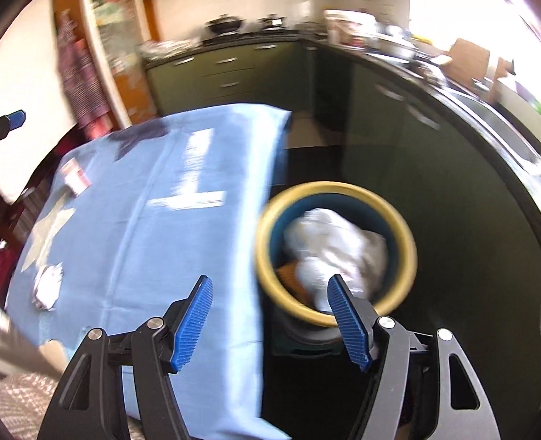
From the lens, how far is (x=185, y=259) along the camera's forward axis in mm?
234

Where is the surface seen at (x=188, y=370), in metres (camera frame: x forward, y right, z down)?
(0.158, -0.077, 0.141)

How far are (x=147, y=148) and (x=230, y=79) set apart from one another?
1.48 metres

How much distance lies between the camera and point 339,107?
3.408 ft

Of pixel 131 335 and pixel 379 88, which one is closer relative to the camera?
pixel 131 335

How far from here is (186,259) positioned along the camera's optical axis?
9.21 inches

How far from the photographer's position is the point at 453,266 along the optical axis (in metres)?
0.40

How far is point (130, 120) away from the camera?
117.2cm

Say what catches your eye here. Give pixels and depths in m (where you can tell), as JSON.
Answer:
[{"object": "bin", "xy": [337, 191], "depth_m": 0.354}, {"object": "crumpled foil wad", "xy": [48, 285]}, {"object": "pink packet", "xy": [74, 177]}, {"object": "cloth", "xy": [170, 259], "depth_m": 0.235}]

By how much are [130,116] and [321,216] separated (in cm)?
151.1

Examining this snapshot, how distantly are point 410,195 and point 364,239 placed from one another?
395 mm

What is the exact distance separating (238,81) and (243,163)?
1.60 metres

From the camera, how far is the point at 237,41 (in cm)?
124.5

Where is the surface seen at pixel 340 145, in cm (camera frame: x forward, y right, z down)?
(116.8, 40.4, -43.2)

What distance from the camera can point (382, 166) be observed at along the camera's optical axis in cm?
74.0

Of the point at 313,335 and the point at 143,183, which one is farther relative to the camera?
the point at 313,335

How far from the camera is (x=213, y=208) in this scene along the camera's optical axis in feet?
0.91

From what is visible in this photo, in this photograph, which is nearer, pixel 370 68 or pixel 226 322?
pixel 226 322
